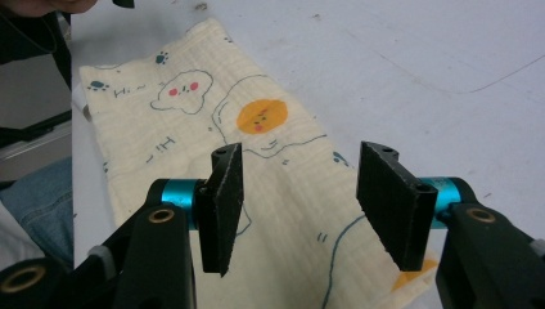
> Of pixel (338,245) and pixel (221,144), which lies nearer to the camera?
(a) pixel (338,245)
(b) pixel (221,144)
(a) pixel (338,245)
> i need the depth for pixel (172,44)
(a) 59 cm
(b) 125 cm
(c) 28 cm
(c) 28 cm
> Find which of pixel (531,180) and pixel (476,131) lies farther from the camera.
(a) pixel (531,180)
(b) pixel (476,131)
(b) pixel (476,131)
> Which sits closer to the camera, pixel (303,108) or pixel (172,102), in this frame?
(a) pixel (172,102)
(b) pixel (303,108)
(b) pixel (303,108)
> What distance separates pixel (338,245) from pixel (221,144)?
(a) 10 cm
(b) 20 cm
(a) 10 cm
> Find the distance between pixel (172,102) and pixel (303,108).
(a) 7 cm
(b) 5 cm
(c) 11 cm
(c) 11 cm
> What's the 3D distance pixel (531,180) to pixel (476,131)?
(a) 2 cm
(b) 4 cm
(b) 4 cm
